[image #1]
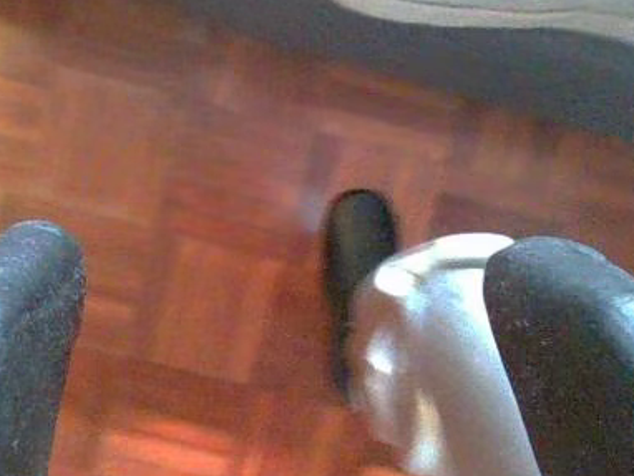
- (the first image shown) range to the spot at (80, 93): 66.5 cm
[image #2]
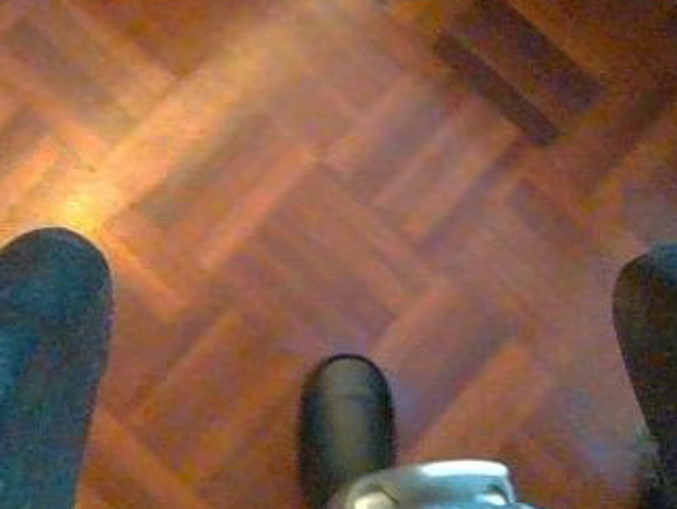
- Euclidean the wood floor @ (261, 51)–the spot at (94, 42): 13.3 cm
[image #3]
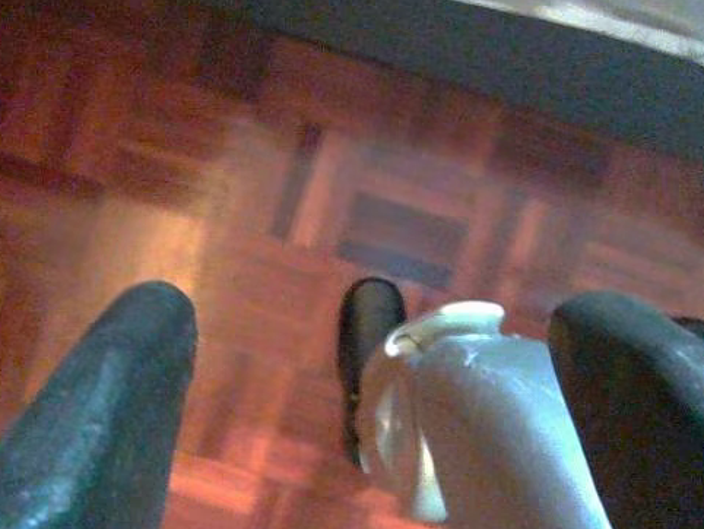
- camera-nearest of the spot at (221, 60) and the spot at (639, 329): The spot at (639, 329)
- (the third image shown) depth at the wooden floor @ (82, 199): 63.8 cm
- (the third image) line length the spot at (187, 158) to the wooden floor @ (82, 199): 12.5 cm
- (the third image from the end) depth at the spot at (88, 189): 67.6 cm
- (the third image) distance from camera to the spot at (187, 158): 63.7 cm
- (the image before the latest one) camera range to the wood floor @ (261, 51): 66.9 cm
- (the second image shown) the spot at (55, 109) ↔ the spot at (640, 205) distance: 47.3 cm
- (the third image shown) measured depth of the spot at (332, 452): 64.9 cm
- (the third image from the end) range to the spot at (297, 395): 71.2 cm
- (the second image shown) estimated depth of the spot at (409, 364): 65.5 cm
